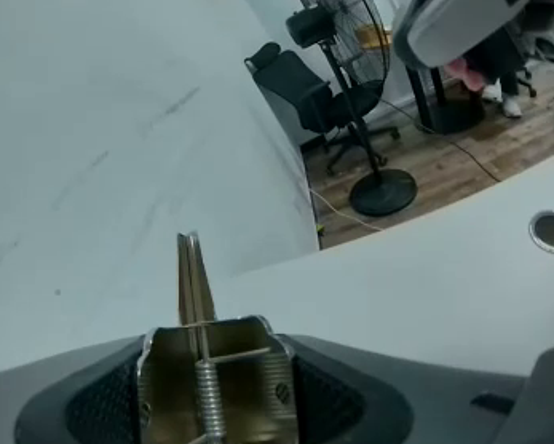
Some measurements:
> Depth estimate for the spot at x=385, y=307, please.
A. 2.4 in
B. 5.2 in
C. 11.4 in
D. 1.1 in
C. 11.4 in
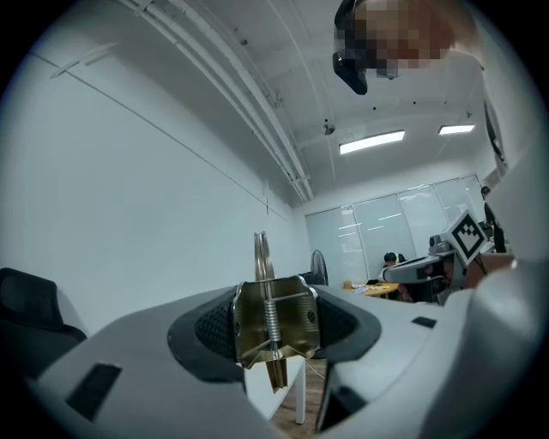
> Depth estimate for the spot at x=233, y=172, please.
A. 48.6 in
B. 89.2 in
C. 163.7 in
A. 48.6 in
